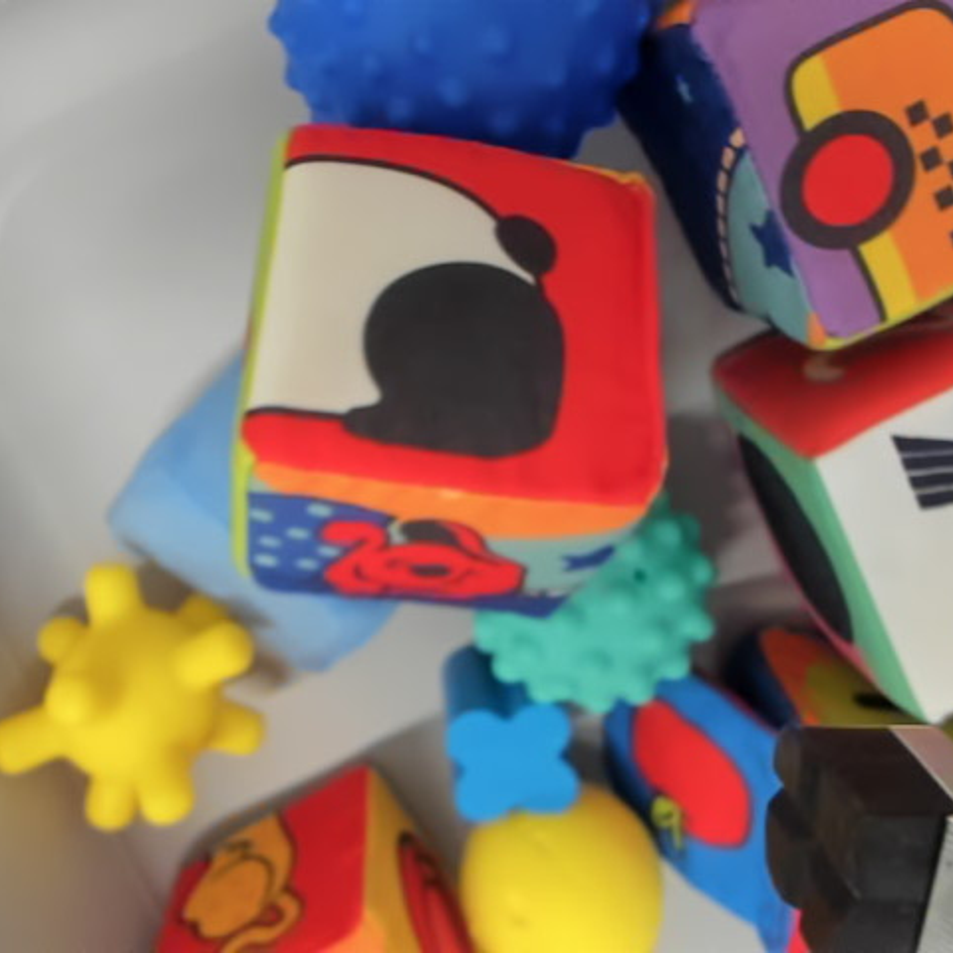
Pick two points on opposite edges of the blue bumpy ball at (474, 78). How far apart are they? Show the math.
Actual size ≈ 7.5 cm
Endpoints: (286, 78), (630, 78)
Size in the image = 630 - 286 = 344 px
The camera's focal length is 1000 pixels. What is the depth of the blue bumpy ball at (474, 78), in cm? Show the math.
Depth = focal length · actual size / size in the image = 1000 · 7.5 / 344 = 21.8 cm
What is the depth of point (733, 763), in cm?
27.7
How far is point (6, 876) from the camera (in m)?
0.273
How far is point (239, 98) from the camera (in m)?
0.276
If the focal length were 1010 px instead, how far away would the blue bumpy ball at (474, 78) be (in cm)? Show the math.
Depth = focal length · actual size / size in the image = 1010 · 7.5 / 344 = 22.0 cm
